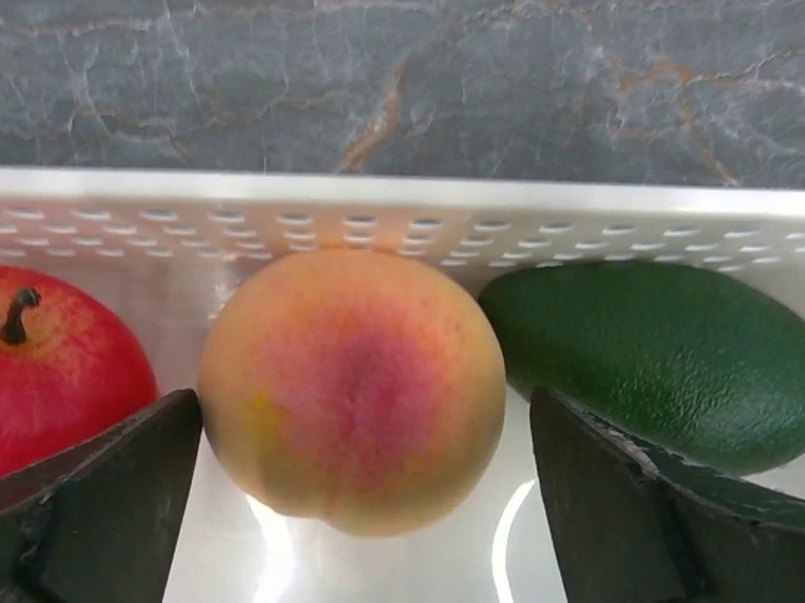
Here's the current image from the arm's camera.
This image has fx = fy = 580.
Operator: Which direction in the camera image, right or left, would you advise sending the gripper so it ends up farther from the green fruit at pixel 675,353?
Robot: Left.
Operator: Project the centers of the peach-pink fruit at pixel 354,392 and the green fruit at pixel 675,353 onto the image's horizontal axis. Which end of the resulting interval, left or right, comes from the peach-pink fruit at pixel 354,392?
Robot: Left.
